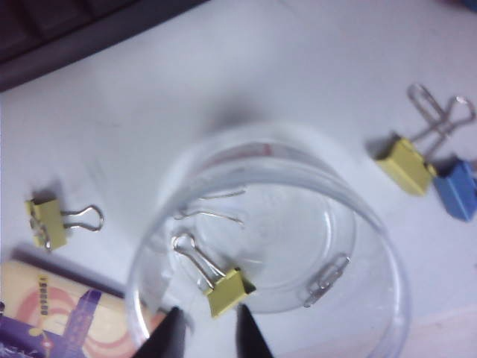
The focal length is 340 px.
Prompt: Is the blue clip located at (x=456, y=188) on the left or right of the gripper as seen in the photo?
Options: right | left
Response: right

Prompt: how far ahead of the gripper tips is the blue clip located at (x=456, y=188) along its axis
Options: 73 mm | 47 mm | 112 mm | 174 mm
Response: 73 mm

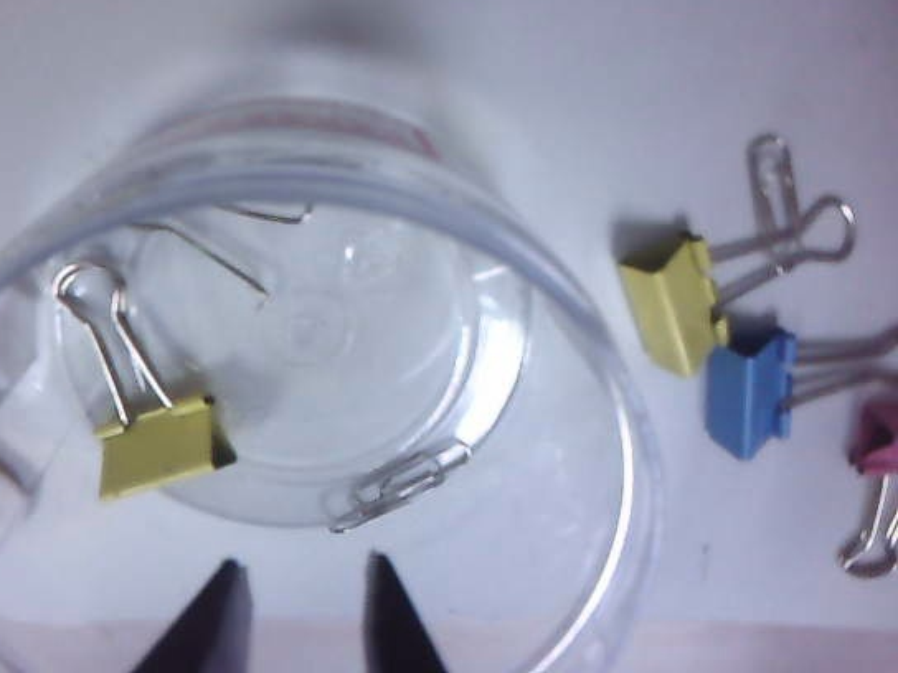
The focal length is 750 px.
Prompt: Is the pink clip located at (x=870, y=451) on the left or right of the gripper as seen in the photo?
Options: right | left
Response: right

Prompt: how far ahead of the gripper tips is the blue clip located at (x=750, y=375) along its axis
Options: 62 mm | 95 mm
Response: 62 mm

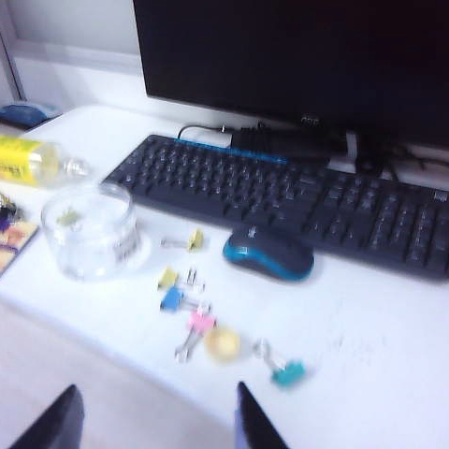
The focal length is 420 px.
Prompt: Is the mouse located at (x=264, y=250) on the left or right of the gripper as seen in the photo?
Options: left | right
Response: right

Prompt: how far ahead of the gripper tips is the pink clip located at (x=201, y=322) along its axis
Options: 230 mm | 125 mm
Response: 230 mm

